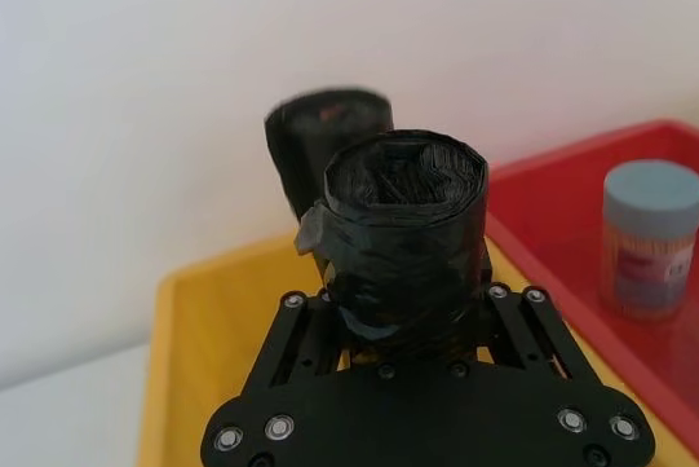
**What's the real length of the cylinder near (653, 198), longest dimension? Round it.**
4 inches

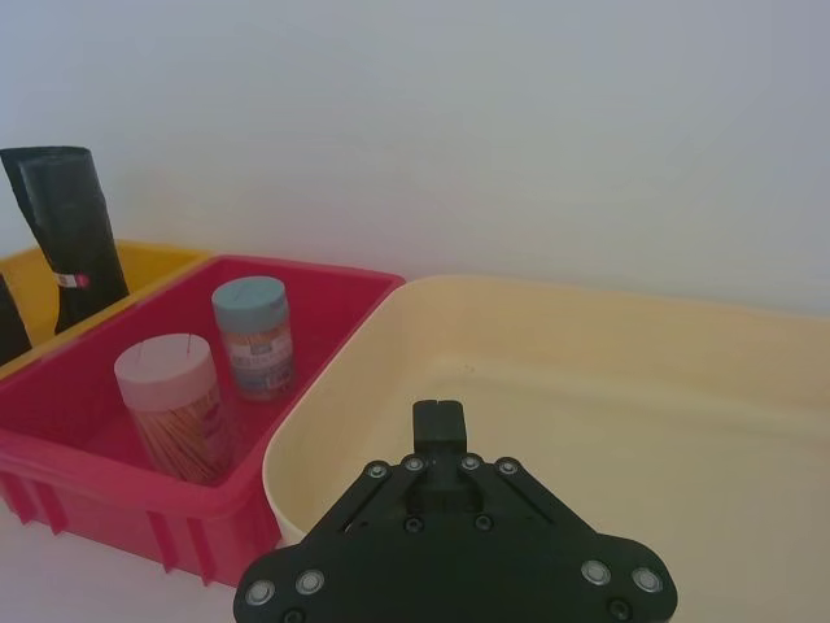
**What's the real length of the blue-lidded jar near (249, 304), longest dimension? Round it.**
3 inches

